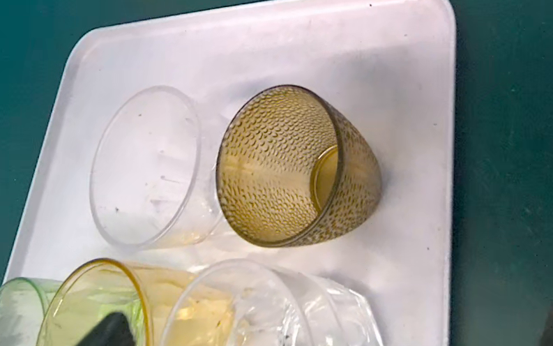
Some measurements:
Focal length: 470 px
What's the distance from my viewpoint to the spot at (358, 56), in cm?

30.6

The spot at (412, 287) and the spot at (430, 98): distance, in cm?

10.1

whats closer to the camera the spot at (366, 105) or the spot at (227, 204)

spot at (227, 204)

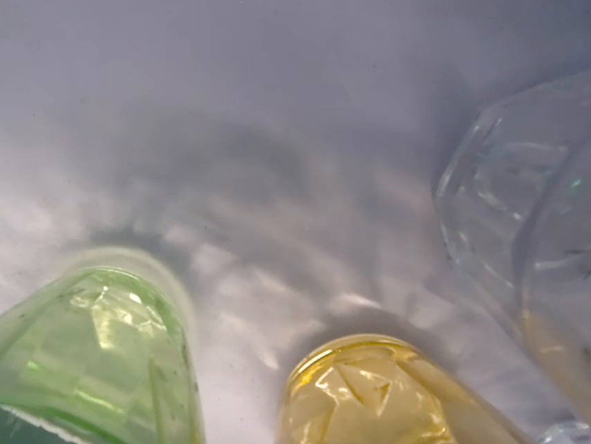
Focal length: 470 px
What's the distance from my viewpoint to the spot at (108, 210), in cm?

14.2

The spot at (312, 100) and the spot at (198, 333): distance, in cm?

8.1

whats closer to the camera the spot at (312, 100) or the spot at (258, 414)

spot at (312, 100)

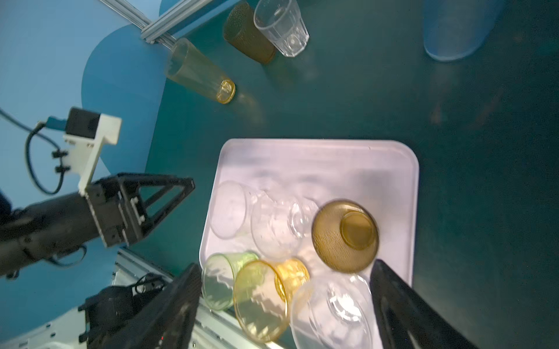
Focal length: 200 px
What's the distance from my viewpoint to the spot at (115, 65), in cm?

63.0

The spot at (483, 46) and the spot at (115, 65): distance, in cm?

89.6

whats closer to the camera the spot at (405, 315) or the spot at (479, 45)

spot at (405, 315)

